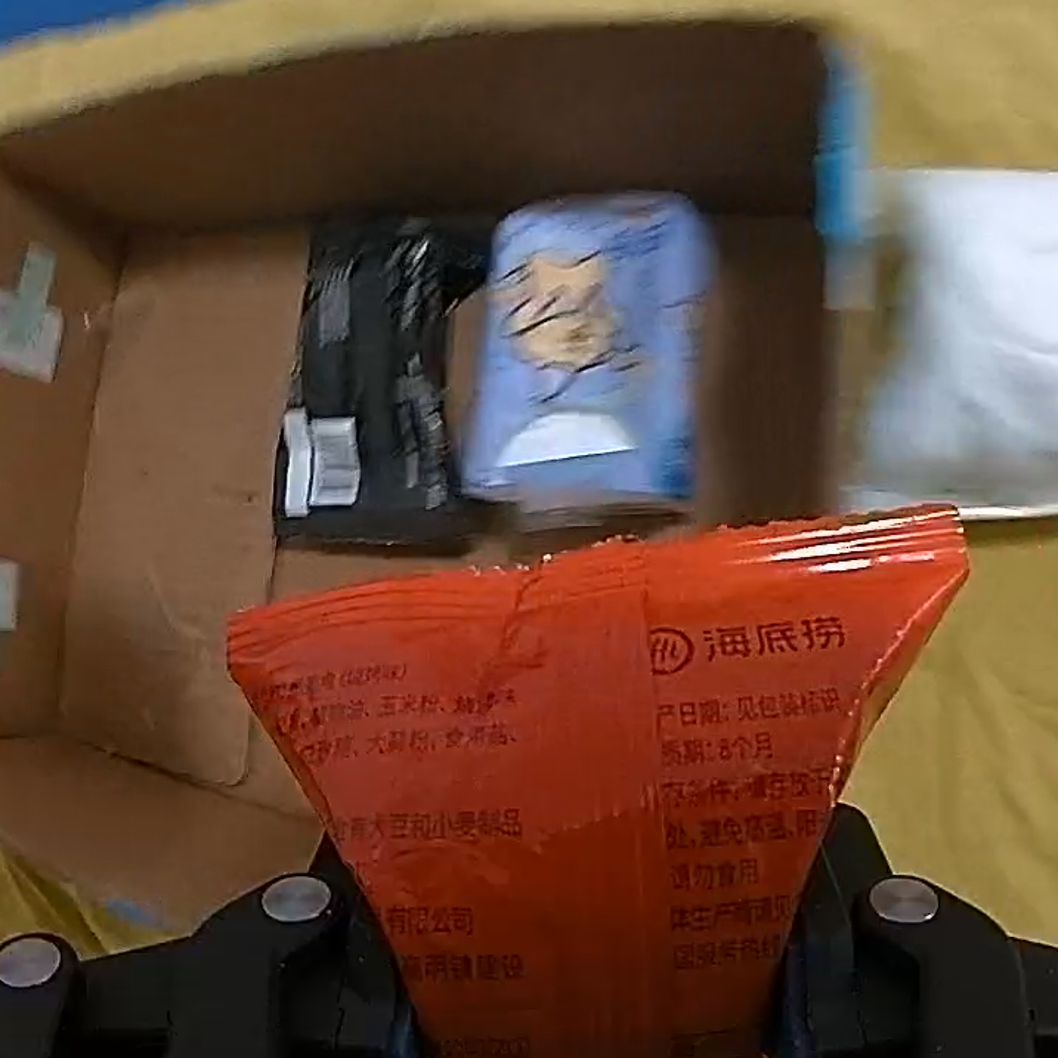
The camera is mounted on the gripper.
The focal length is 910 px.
[request] From which side should air be blown at the white pouch at pixel (1030,331) to move it toward the photo's middle, left or right?
[reply] right
[request] To put the white pouch at pixel (1030,331) at the image centre by sliding the object itself, should it move left or right?
[reply] left
